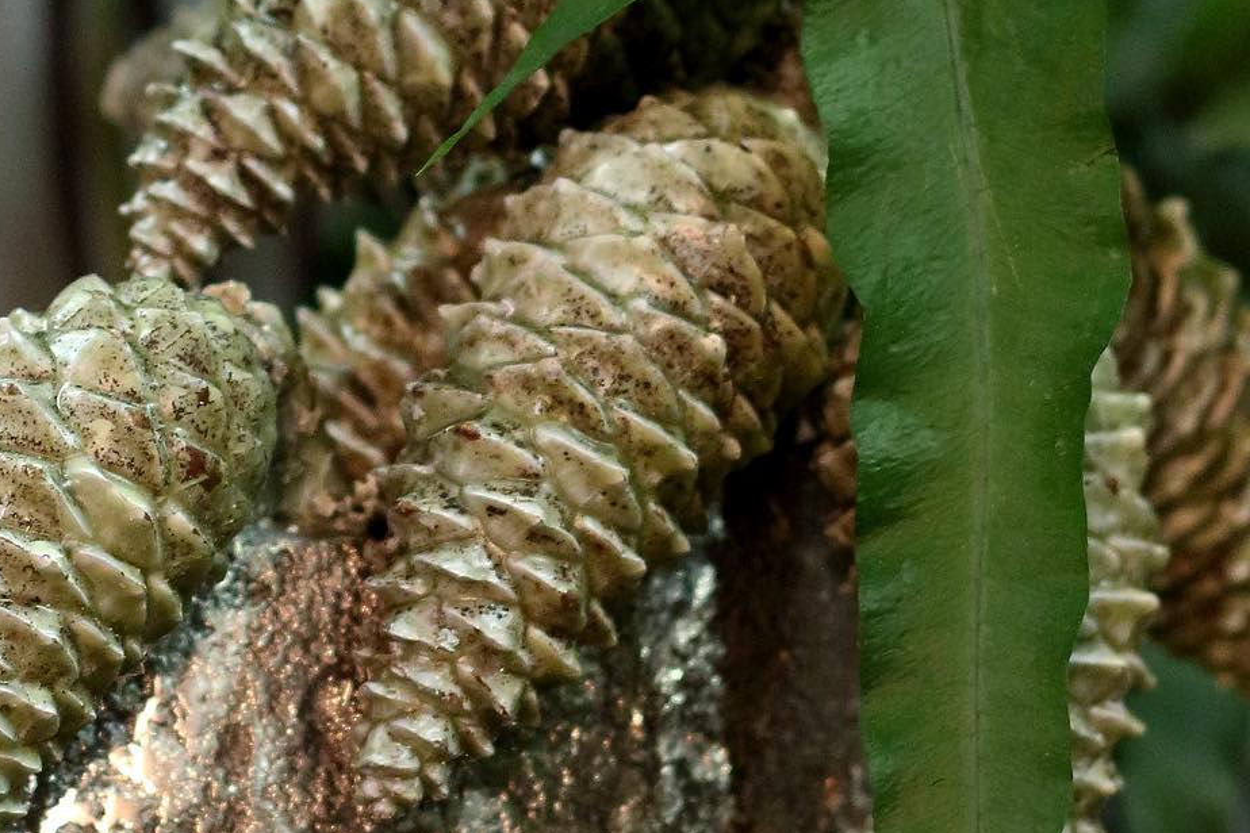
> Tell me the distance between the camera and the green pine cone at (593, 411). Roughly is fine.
around 39 centimeters
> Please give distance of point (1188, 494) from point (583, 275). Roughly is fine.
around 14 centimeters
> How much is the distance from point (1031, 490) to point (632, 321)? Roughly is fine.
around 5 centimeters
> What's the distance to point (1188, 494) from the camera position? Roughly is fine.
around 50 centimeters
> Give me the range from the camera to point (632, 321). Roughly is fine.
around 40 centimeters
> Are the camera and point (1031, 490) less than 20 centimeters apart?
no
